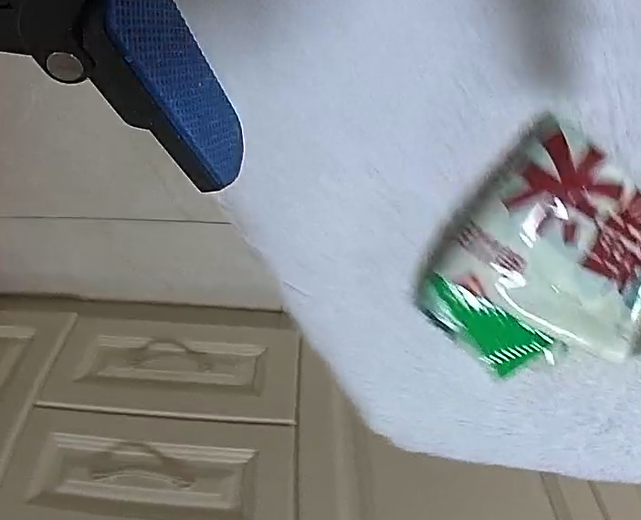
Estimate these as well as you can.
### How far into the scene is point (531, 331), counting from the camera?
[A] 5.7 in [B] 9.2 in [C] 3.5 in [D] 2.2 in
A

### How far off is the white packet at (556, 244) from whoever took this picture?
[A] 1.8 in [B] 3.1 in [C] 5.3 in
C

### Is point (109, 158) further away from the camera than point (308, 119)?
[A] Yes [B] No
A

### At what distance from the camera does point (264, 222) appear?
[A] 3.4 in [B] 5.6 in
B

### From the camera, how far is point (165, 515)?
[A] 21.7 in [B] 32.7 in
A

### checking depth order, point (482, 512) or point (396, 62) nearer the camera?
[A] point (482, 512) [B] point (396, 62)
B

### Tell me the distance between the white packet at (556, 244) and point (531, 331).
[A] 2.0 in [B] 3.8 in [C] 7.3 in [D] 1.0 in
D

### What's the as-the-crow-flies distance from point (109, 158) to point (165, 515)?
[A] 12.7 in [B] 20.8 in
B

